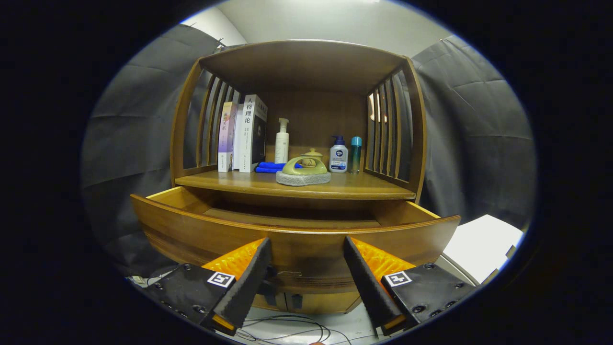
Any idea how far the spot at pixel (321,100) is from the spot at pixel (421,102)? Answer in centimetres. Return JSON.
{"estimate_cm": 42}

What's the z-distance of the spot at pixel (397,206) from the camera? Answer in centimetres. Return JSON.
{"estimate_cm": 30}

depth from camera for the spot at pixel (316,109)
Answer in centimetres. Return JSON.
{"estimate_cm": 56}

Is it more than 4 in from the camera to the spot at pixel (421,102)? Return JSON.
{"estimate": true}

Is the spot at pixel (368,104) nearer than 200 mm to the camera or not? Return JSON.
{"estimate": false}

